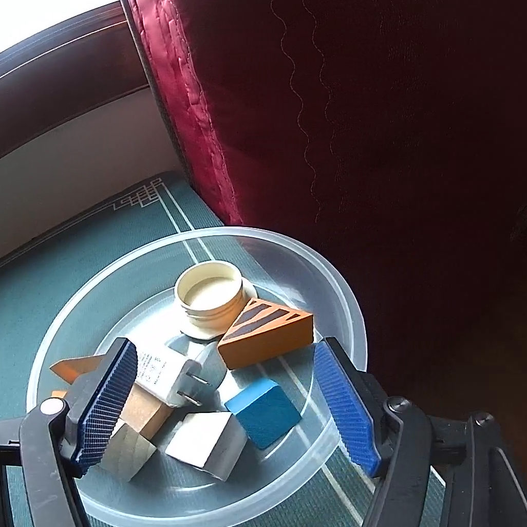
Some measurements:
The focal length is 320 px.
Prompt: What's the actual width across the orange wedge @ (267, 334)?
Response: 5.6 centimeters

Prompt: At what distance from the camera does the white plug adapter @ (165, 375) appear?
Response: 16.9 centimeters

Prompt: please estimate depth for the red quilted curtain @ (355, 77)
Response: 22.2 centimeters

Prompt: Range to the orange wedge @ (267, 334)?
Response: 18.0 centimeters

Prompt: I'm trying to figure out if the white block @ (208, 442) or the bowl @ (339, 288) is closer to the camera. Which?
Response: The white block

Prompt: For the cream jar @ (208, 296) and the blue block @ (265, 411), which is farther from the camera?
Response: The cream jar

